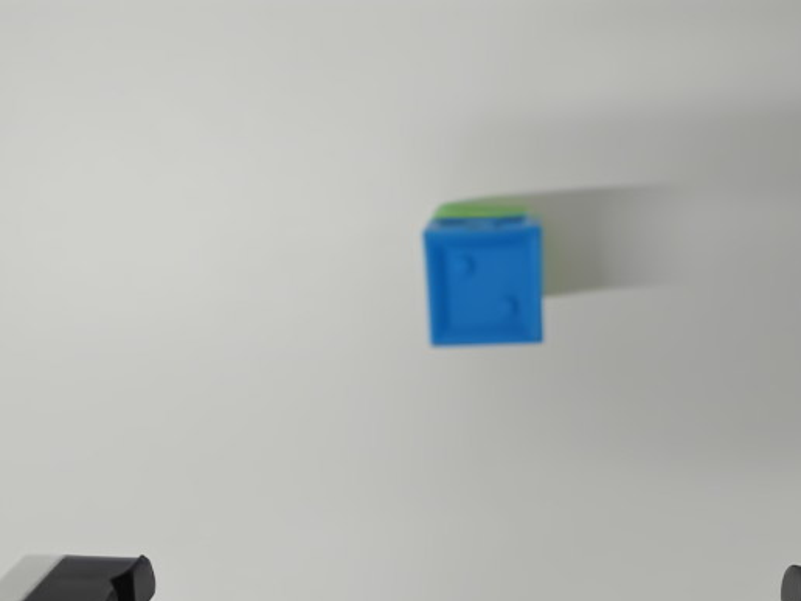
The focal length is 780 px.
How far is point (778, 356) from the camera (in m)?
0.47
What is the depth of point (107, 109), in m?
0.44
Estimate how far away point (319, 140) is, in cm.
44.1
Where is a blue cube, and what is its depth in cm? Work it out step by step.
Pixel: (483, 260)
Opposite edges: (427, 282), (540, 278)
Span in the image = √((540 − 427)² + (282 − 278)²) = 113 px
Actual span ≈ 5.2 cm
Distance = focal length × actual span ÷ span in the image = 780 × 5.2 ÷ 113 = 35.9 cm
